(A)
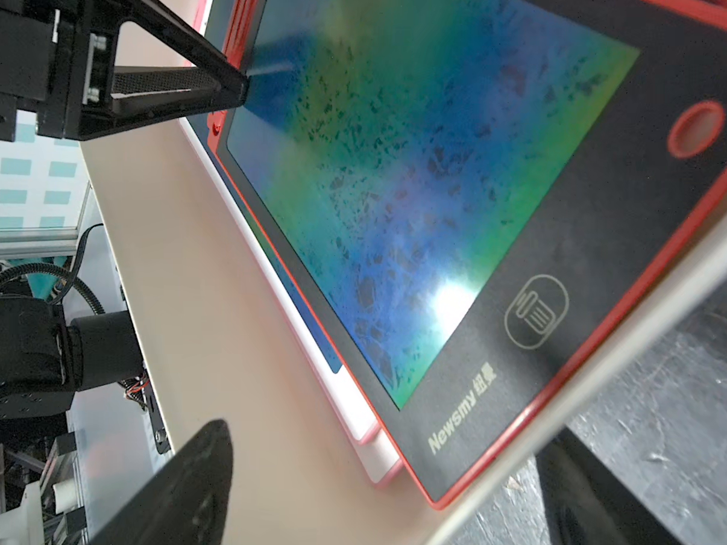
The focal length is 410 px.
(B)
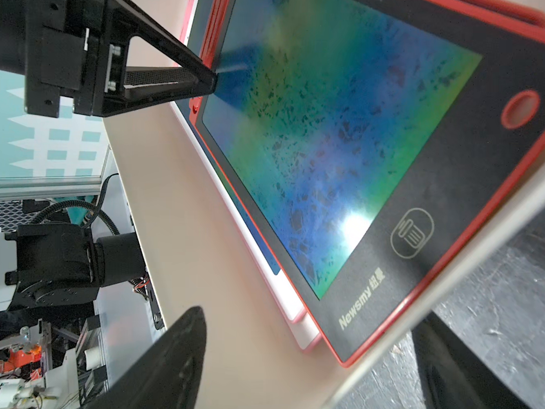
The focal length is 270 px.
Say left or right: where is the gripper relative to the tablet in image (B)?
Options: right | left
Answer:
left
